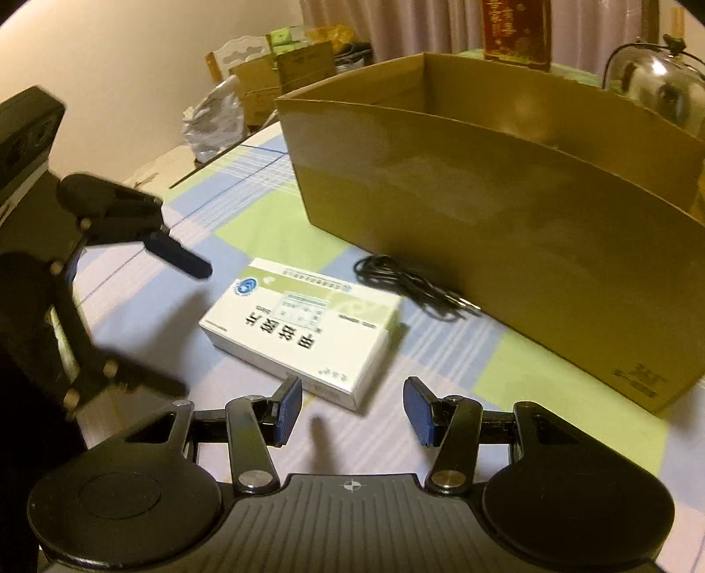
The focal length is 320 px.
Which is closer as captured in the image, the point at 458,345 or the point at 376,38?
the point at 458,345

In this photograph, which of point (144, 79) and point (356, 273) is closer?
point (356, 273)

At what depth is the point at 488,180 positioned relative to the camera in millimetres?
145

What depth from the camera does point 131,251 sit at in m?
0.336

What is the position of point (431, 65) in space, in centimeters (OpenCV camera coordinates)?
(9.4, -27.2, 29.6)

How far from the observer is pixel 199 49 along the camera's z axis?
118.4cm

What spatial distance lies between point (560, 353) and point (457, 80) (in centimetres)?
30.2

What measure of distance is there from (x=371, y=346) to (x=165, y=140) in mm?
1753

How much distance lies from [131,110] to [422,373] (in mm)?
1751

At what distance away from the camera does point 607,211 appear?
10.5 cm

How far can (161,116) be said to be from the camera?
1266 mm

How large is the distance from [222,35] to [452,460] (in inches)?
78.17

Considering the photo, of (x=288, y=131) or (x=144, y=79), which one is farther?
(x=144, y=79)

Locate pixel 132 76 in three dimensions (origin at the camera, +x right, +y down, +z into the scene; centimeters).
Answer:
(-104.0, -108.7, 103.0)

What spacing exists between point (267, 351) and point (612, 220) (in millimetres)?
192

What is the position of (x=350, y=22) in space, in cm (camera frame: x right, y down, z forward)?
(0.6, -148.7, 127.6)

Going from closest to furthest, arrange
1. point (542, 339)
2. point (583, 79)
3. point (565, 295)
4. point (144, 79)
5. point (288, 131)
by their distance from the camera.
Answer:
point (565, 295), point (542, 339), point (288, 131), point (583, 79), point (144, 79)

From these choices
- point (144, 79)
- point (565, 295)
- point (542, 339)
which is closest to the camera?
point (565, 295)

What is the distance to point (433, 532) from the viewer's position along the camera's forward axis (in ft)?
0.141

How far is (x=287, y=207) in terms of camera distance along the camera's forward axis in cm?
33.6

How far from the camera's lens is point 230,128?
1055 mm

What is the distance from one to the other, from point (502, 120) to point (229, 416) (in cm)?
36.9

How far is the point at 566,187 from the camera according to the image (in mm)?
116
